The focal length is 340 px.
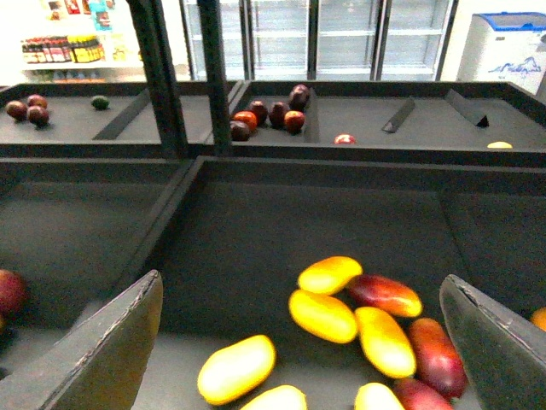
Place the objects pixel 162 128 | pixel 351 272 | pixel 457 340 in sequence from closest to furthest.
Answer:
pixel 457 340
pixel 351 272
pixel 162 128

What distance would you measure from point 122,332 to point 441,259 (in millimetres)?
742

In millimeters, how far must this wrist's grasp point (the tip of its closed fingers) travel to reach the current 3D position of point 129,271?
566

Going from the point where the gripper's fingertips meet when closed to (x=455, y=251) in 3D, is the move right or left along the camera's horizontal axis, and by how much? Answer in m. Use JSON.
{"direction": "right", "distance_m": 0.385}

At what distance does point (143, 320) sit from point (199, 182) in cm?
83.6

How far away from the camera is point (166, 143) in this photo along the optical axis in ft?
2.908

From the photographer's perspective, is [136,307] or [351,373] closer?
[136,307]

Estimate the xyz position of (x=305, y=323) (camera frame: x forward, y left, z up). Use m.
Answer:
(0.543, -0.052, -0.182)

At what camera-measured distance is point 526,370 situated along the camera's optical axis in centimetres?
7.1

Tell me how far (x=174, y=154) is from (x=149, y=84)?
0.586 ft

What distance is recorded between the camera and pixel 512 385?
74mm

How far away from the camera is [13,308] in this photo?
0.610m

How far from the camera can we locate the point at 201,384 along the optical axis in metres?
0.452

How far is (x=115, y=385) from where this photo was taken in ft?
0.249

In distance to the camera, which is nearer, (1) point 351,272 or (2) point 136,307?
(2) point 136,307

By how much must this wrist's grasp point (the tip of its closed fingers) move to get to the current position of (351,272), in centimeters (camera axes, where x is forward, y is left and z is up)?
(52.1, -13.6, -9.2)

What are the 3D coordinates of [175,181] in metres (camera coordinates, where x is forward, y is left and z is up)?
(0.856, 0.247, 0.070)

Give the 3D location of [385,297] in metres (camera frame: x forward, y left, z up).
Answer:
(0.553, -0.183, -0.144)

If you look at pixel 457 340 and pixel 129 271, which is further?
pixel 129 271

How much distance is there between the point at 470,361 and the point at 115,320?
89mm

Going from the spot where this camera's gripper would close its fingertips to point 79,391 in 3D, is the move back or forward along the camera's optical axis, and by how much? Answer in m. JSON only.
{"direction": "back", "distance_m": 0.036}

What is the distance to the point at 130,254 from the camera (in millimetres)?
635

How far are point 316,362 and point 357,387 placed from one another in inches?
2.65

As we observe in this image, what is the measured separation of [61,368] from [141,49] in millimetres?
861

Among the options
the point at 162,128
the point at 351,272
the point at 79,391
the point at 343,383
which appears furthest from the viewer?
the point at 162,128

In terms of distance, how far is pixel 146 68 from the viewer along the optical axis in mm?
796

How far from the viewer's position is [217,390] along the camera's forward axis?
17.51 inches
